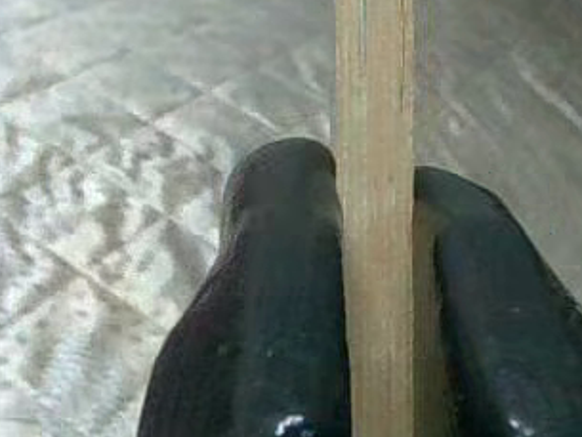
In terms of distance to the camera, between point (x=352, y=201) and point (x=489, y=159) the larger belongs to point (x=489, y=159).
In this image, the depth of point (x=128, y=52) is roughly 81.7 cm.
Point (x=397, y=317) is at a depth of 7.7 cm.
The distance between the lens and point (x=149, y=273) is 59.2 cm.
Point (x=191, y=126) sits 75.0 cm from the camera.
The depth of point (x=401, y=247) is 7.7 cm.
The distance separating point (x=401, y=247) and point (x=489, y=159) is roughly 83.2 cm.
